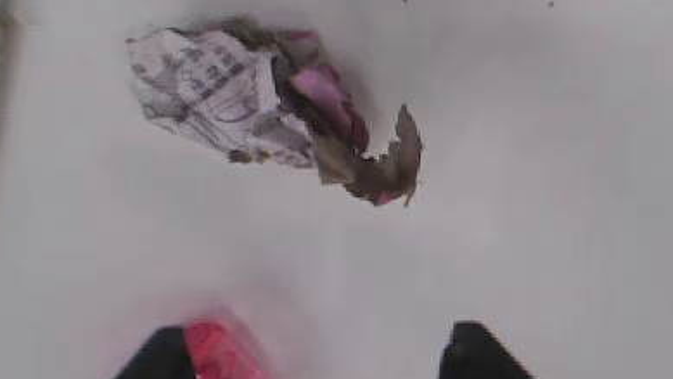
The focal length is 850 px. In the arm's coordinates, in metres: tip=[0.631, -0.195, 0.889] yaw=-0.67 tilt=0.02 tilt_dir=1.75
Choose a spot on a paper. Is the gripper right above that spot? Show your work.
Paper: pixel (255, 92)
Where the gripper would land: (313, 168)
Offset right in the picture ≈ -0.014 m
Offset up in the picture ≈ 0.009 m
Picture right, in the arm's axes = (cos(yaw), sin(yaw)) = (cos(-0.67), sin(-0.67)) = (0.784, -0.621)
Picture up, in the arm's axes = (-sin(yaw), cos(yaw)) = (0.621, 0.784)
Move = offset right · picture right + offset up · picture up = -0.014 · (0.784, -0.621) + 0.009 · (0.621, 0.784) = (-0.005, 0.016) m
New position = tip + move = (0.631, -0.195) + (-0.005, 0.016) = (0.626, -0.179) m
Length of the move = √((-0.005)² + 0.016²) = 0.017 m
Lined up (within 0.02 m)? 0.017 < 0.02, so yes
